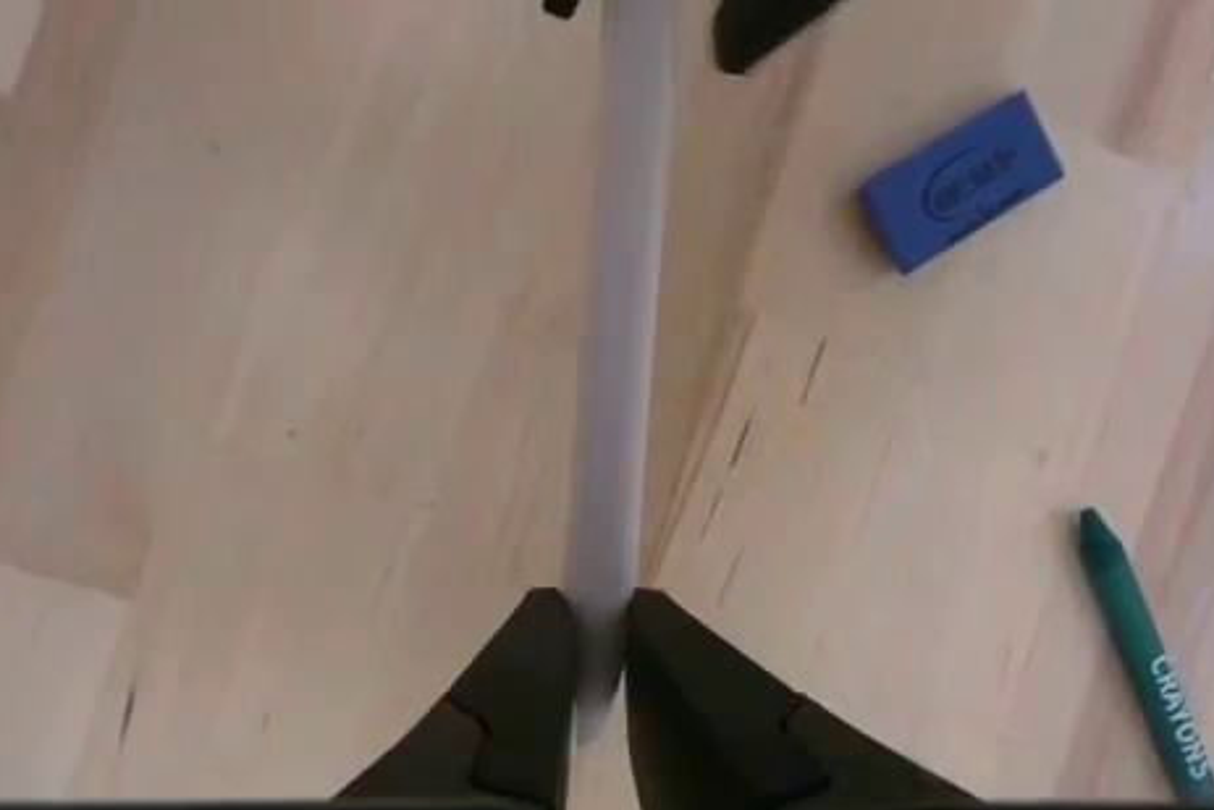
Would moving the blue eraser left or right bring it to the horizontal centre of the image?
left
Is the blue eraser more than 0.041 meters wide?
Nope.
